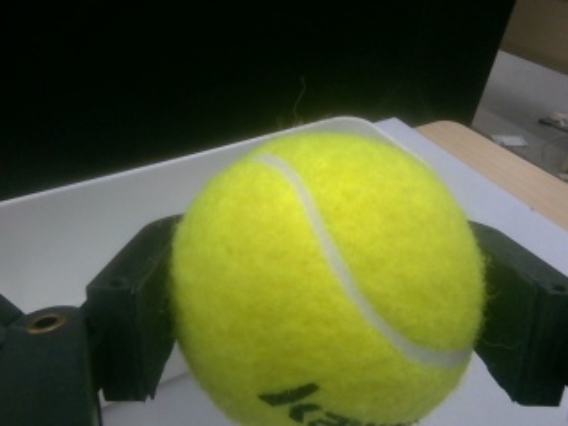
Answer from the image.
> Pick the nearer of the spot at pixel (x=489, y=398) and the ball at (x=329, y=274).
ball at (x=329, y=274)
> Estimate the extra distance from the camera to the spot at pixel (x=233, y=25) compared with the white tray at (x=80, y=229). (Unit: mm) No need to be exact. Digits only.
769
> Could you figure out which of the spot at pixel (x=528, y=137) and the spot at pixel (x=39, y=284) is farther away?
spot at pixel (x=528, y=137)
> Given the spot at pixel (x=551, y=201) and the spot at pixel (x=2, y=228), return the one farther from the camera.
spot at pixel (x=551, y=201)
